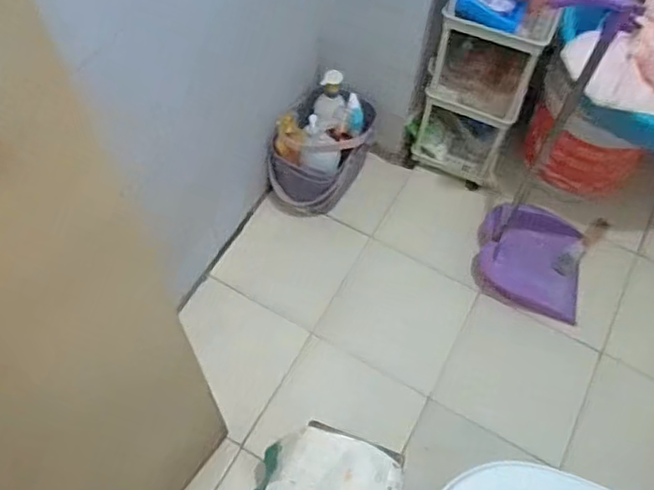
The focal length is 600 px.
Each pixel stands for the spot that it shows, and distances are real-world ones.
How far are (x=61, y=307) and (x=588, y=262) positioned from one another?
1316 millimetres

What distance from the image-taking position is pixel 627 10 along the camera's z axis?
0.859 meters

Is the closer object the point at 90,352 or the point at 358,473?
the point at 90,352

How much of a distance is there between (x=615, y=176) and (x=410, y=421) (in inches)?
31.96

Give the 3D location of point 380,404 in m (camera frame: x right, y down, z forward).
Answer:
(0.118, 0.352, 1.344)

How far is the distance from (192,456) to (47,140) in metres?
0.787

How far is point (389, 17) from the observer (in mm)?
1493

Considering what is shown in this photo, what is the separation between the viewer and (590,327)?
4.768 ft

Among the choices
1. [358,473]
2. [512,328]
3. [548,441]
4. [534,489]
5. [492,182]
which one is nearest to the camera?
[534,489]

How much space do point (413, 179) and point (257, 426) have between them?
75.9 centimetres

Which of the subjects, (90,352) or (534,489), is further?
(534,489)

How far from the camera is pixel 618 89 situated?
1099 mm

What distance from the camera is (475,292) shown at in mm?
1471

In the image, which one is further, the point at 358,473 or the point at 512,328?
the point at 512,328

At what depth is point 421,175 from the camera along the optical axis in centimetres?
163.2

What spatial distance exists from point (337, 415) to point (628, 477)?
63.6cm

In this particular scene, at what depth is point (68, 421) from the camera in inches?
25.37

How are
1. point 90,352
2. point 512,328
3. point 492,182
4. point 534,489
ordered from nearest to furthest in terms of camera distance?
point 90,352, point 534,489, point 512,328, point 492,182

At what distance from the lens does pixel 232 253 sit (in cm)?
146.7

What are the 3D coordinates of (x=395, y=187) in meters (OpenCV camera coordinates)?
(0.184, -0.154, 1.622)

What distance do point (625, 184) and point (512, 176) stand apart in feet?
0.909

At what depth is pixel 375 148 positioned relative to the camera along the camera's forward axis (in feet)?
5.385

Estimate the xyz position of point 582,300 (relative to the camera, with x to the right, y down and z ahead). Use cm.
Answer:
(61.8, 13.4, 148.7)
